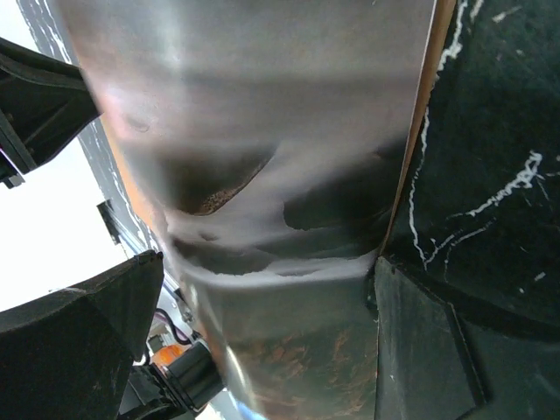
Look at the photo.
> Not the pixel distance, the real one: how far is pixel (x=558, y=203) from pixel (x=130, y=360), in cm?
Looks like 12.8cm.
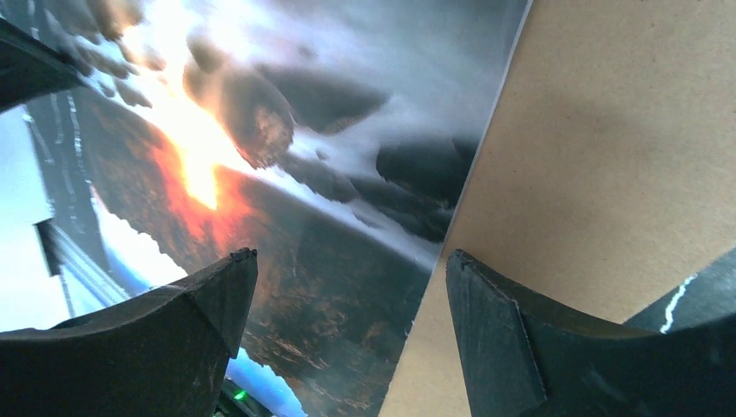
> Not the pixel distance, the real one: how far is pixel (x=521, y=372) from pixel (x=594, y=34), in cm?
Looks like 8.9cm.
